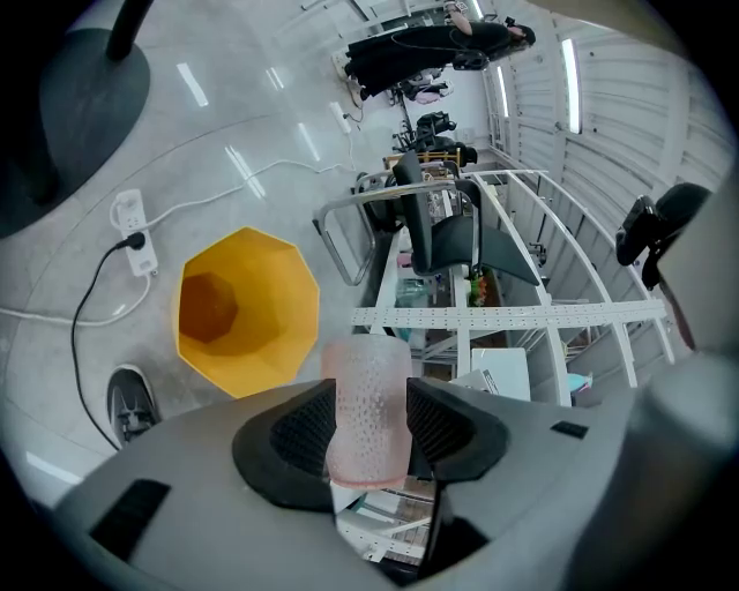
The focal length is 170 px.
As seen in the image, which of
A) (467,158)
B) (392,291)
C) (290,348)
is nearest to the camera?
(290,348)

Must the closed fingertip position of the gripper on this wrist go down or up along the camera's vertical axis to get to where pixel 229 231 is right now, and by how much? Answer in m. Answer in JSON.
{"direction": "up", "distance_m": 0.225}

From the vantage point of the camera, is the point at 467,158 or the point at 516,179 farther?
the point at 467,158

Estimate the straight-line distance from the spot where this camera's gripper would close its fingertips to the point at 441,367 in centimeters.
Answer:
138.8

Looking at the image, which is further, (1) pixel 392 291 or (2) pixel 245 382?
(1) pixel 392 291

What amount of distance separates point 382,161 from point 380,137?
0.352 m

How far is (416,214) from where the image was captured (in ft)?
1.876

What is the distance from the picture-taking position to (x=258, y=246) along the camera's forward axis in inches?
9.85

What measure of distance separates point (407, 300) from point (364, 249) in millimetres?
453

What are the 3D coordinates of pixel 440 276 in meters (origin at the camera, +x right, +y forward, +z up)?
(0.487, 1.157, 0.125)

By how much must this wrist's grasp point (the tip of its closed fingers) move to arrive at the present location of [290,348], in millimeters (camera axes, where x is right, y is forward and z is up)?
(-155, 188, -46)

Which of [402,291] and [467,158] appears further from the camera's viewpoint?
[467,158]

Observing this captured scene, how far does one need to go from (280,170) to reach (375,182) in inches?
37.21

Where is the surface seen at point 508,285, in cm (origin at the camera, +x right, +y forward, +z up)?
(109.8, 117.3, 7.0)

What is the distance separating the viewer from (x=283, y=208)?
55.3cm

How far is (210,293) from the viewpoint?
0.339m

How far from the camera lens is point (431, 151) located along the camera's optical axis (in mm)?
2008

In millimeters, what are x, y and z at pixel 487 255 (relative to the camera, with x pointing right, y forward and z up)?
(507, 662, 168)

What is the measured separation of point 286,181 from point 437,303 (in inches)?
41.51

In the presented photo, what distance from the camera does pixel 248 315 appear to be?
0.381 meters

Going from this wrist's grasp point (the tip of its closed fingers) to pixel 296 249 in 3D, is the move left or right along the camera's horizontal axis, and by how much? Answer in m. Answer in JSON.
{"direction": "left", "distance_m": 0.128}

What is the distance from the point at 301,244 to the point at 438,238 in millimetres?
704

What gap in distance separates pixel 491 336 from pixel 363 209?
1.378 meters

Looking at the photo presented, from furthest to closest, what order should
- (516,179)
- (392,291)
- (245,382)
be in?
1. (516,179)
2. (392,291)
3. (245,382)

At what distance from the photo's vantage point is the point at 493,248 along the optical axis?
2.371 feet

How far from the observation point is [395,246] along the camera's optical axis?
1281mm

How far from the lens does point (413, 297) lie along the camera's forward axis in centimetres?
113.5
